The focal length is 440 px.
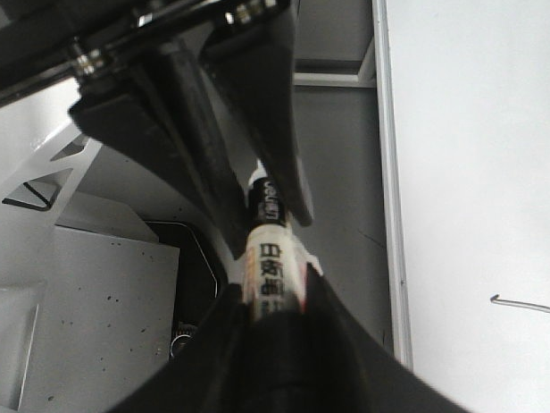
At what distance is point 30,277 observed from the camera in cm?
48.0

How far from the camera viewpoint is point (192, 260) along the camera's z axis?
0.97m

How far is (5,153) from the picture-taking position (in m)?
0.40

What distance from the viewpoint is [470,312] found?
13.46 inches

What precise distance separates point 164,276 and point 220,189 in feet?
2.35

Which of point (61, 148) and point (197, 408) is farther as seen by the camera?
point (61, 148)

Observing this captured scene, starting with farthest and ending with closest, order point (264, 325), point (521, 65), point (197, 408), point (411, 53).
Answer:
point (411, 53), point (521, 65), point (264, 325), point (197, 408)

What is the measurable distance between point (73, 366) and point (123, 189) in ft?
2.01

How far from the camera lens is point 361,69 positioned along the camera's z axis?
42.25 inches

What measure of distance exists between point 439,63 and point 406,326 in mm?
237

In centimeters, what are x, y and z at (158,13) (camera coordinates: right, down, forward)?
(-2.7, -4.5, 10.3)

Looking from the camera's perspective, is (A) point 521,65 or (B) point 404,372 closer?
(B) point 404,372

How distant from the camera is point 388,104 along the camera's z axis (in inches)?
17.46

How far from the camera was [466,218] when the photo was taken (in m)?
0.36

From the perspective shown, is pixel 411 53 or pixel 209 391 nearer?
pixel 209 391

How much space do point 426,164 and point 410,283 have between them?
0.352 ft

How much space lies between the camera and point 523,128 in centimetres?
33.0

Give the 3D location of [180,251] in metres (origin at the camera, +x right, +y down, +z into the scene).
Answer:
(-0.205, 0.098, 0.959)

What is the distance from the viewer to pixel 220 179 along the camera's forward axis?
14.2 cm

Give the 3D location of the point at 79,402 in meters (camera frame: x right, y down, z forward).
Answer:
(-0.249, 0.249, 0.568)

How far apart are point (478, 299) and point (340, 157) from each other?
0.82 m

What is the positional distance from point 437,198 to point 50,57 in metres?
0.34

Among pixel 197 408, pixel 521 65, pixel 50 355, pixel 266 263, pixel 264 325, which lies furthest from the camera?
pixel 50 355
